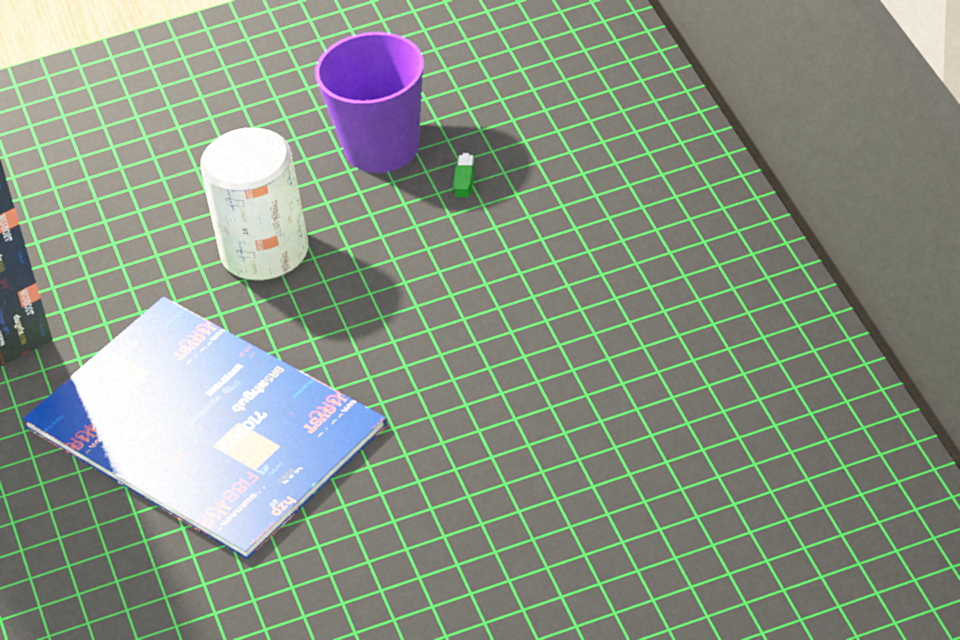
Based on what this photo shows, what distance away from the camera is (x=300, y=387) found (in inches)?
87.33

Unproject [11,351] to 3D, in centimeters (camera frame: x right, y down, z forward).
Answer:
(-38.1, 2.6, 227.5)

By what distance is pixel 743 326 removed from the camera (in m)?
2.23

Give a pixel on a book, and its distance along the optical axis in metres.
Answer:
(205, 426), 2.198 metres

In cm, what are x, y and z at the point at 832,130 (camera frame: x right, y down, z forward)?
(27.6, -14.9, 219.5)

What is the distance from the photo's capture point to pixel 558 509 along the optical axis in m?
2.12

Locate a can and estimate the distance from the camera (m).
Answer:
[255, 203], 2.256 m

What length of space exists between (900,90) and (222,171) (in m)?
0.56

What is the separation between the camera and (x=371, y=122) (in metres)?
2.35

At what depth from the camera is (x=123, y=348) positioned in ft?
7.44

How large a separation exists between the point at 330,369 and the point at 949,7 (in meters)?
1.35

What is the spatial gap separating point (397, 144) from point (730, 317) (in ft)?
1.11

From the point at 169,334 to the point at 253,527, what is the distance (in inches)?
8.93

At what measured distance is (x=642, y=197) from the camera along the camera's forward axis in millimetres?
2350

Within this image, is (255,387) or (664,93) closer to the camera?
(255,387)

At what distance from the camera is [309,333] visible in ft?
7.46

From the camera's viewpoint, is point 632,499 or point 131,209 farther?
point 131,209

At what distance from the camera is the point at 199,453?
217.8cm
